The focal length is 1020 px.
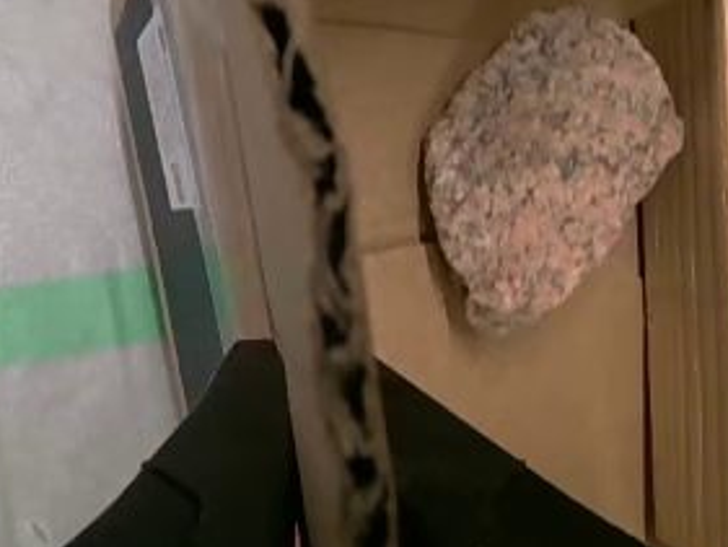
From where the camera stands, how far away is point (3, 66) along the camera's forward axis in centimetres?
25.4

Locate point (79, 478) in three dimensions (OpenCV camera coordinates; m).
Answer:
(-0.069, 0.050, 0.245)

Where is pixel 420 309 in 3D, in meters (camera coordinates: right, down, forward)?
(0.013, 0.009, 0.259)

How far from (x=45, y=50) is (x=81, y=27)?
0.46 inches

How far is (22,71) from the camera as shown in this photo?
0.26 m

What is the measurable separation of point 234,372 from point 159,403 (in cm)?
16.5

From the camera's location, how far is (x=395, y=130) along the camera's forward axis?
26.0 cm

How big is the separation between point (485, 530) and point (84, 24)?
0.23 metres

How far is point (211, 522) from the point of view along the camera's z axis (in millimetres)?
66

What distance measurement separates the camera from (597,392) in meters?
0.27

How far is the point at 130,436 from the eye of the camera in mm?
251

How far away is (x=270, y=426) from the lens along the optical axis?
8.3 cm

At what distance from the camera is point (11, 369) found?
244 millimetres

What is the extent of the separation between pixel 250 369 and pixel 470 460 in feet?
0.08

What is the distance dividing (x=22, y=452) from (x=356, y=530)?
0.19 metres

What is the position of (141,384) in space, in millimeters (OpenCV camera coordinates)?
(-56, 28, 253)

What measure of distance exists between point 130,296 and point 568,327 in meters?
0.11

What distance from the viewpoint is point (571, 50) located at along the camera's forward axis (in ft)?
0.83
